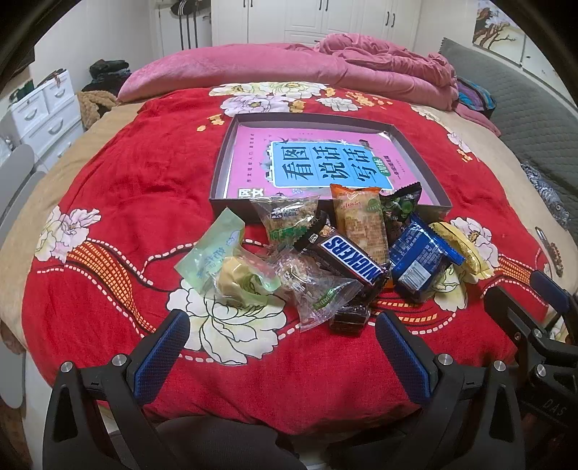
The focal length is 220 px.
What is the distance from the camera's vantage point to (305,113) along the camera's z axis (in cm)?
34.5

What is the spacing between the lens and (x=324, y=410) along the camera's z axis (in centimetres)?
13.8

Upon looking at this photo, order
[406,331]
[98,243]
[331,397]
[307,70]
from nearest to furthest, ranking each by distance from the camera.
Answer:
[406,331] → [331,397] → [98,243] → [307,70]

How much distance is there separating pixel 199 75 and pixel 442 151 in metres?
0.69

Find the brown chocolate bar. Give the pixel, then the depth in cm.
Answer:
[347,261], 17.1 cm

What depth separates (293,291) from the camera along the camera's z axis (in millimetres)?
168

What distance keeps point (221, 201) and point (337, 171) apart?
0.17 meters

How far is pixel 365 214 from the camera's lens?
194 mm

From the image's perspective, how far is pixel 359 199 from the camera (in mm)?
195

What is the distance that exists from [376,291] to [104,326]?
24.7cm

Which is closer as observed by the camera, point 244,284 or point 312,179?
point 244,284

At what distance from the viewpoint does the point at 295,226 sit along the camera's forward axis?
0.638ft

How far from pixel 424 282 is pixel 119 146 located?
0.54 meters

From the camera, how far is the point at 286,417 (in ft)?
0.45

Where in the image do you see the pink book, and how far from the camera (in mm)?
(318, 164), 298 mm

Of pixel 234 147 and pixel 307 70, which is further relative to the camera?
pixel 307 70

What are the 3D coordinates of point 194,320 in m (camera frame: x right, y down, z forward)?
(-0.075, 0.060, 0.168)

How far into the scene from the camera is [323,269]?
0.18 meters

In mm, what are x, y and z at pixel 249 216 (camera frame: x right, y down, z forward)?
(-36, -32, 228)
